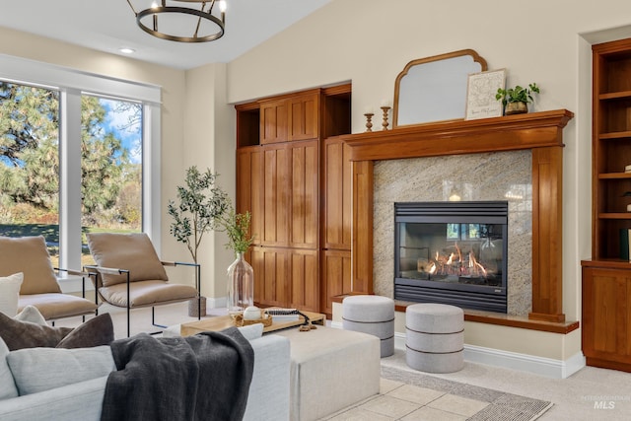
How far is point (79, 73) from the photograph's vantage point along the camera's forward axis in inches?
229

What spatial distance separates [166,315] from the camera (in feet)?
19.6

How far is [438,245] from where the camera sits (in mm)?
4738

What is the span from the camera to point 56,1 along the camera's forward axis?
193 inches

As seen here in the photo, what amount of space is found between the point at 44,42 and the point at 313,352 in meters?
4.43

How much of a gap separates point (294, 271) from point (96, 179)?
2423 millimetres

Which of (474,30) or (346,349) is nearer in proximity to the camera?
(346,349)

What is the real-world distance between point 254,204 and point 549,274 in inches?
138

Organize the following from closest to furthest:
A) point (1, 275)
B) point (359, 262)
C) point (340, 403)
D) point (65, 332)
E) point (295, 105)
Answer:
point (65, 332)
point (340, 403)
point (1, 275)
point (359, 262)
point (295, 105)

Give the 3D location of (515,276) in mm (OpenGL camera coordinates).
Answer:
(1537, -508, -4203)

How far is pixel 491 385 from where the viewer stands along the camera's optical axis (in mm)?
3660

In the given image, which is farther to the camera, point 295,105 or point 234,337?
point 295,105

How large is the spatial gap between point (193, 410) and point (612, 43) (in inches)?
156

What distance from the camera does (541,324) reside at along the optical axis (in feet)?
12.8

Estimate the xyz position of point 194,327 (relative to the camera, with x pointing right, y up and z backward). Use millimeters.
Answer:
(-746, -724, -3371)

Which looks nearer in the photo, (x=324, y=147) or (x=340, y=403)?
(x=340, y=403)

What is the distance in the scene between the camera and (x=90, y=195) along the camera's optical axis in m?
6.01

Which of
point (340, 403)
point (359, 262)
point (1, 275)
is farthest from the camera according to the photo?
point (359, 262)

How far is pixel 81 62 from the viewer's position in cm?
583

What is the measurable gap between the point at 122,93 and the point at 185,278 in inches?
92.3

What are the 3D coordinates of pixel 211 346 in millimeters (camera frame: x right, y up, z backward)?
(-376, -492, -1976)

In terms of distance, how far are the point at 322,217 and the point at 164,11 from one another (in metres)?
3.07

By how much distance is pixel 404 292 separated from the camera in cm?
484
